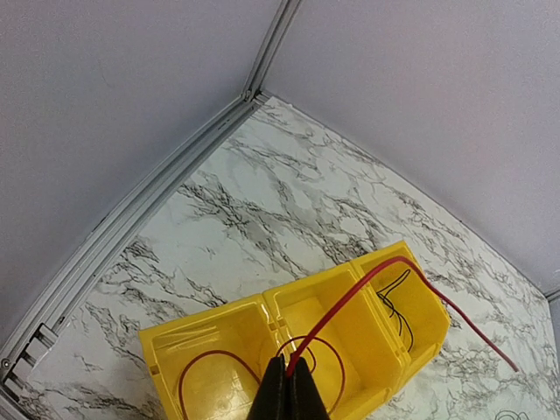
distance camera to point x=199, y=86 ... 43.2 centimeters
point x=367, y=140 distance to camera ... 66.8 centimeters
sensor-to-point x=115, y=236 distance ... 33.2 centimeters
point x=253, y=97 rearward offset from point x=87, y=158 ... 37.2 centimeters
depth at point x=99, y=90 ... 22.7 centimeters
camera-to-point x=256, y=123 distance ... 55.3 centimeters
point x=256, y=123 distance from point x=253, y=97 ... 13.2 centimeters
